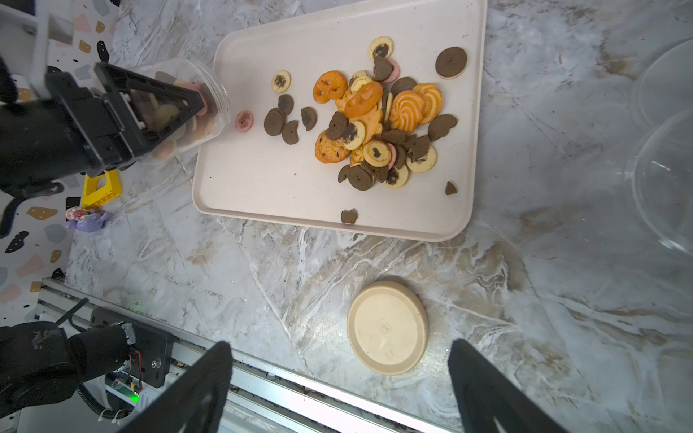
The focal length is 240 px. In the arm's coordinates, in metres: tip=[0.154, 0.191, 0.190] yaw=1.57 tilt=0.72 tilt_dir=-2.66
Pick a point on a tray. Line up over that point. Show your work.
Tray: at (261, 179)
Where the gripper would land: (402, 295)
Error right in the picture ≈ -0.190 m
Error up in the picture ≈ 0.134 m
Picture right, in the arm's axes = (cos(yaw), sin(yaw)) = (cos(1.57), sin(1.57)) = (0.001, 1.000)
Picture up, in the arm's axes = (-sin(yaw), cos(yaw)) = (-1.000, 0.001)
Move = error right × picture right + error up × picture up = -0.190 × (0.001, 1.000) + 0.134 × (-1.000, 0.001) = (-0.134, -0.190) m
New position = tip + move = (0.154, 0.191) + (-0.134, -0.190) = (0.020, 0.001) m
Distance to move = √((-0.134)² + (-0.190)²) = 0.232 m
Lined up before moving (within 0.02 m)? 0.232 ≥ 0.02, so no
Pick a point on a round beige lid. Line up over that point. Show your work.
Round beige lid: at (388, 319)
Where the gripper would land: (402, 295)
Error right in the picture ≈ -0.015 m
Error up in the picture ≈ -0.022 m
Picture right, in the arm's axes = (cos(yaw), sin(yaw)) = (cos(1.57), sin(1.57)) = (0.001, 1.000)
Picture up, in the arm's axes = (-sin(yaw), cos(yaw)) = (-1.000, 0.001)
Move = error right × picture right + error up × picture up = -0.015 × (0.001, 1.000) + (-0.022) × (-1.000, 0.001) = (0.022, -0.015) m
New position = tip + move = (0.154, 0.191) + (0.022, -0.015) = (0.176, 0.176) m
Distance to move = √(0.022² + (-0.015)²) = 0.027 m
Lined up before moving (within 0.02 m)? 0.027 ≥ 0.02, so no
